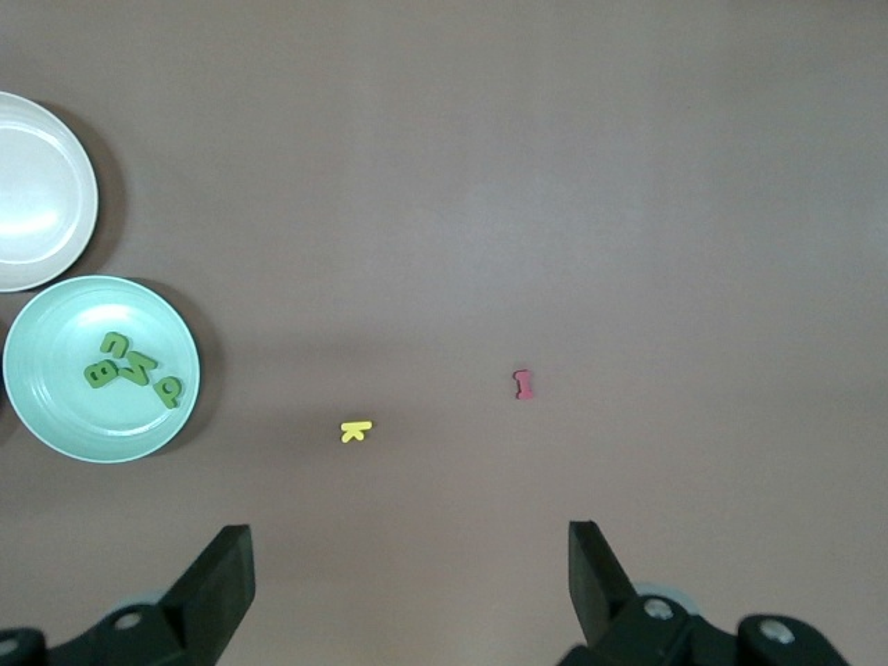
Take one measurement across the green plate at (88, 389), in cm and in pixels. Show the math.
Actual size ≈ 19.9 cm
Edges: (101, 276), (101, 462)
Size in the image = 462 - 276 = 186 px
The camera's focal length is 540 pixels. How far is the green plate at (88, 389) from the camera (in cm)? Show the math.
Distance = focal length × actual size / size in the image = 540 × 19.9 / 186 = 57.8 cm
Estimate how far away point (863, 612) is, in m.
0.664
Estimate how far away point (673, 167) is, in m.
0.594
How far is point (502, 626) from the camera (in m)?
0.640
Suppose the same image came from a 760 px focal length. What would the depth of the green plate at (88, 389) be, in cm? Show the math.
Distance = focal length × actual size / size in the image = 760 × 19.9 / 186 = 81.3 cm
